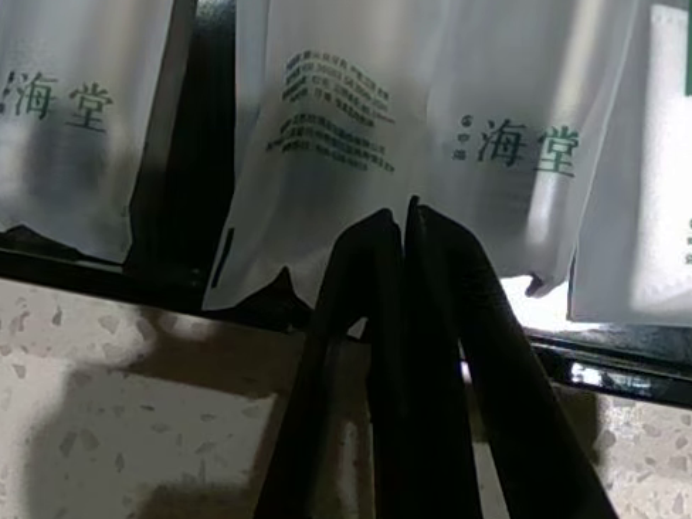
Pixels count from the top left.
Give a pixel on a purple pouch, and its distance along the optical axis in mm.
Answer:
not in the image
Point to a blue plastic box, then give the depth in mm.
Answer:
can't see any blue plastic box
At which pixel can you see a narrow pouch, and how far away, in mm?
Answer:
(58, 9), 179 mm
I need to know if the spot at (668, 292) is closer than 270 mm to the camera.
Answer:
yes
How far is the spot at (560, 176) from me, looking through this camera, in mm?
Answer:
168 mm
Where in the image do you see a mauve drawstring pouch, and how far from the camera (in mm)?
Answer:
not in frame
